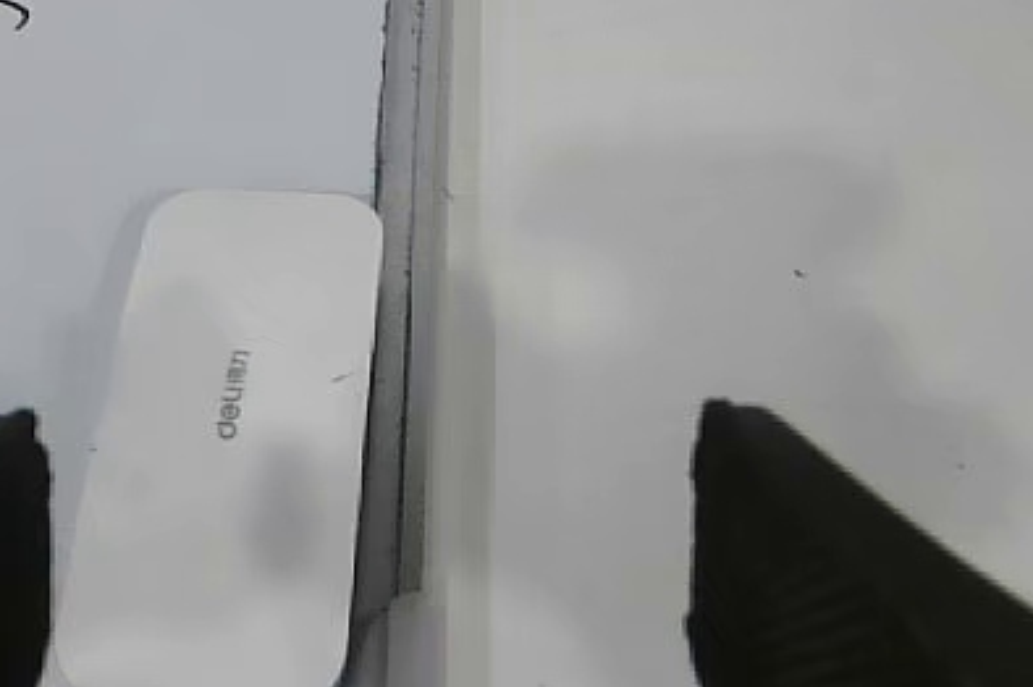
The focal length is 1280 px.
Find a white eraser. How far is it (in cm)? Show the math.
Location: (218, 452)
Opposite edges: (92, 440), (363, 467)
Span in the image = sqrt((363 - 92)**2 + (467 - 440)**2) = 272 px
Actual span ~ 6.1 cm
Distance = focal length * actual span / span in the image = 1280 * 6.1 / 272 = 28.7 cm
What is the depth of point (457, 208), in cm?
36.6
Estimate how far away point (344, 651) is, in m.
0.262
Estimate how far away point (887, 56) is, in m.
0.395
